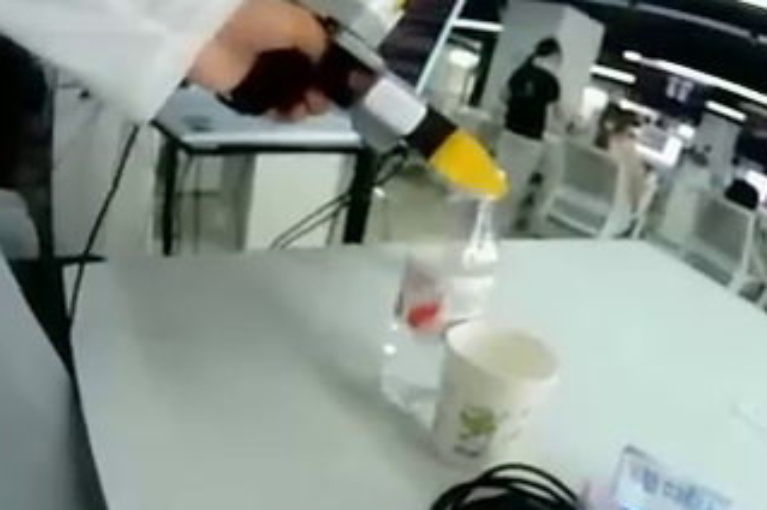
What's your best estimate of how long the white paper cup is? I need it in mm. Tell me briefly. around 89 mm
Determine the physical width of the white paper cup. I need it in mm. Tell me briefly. It measures about 60 mm.
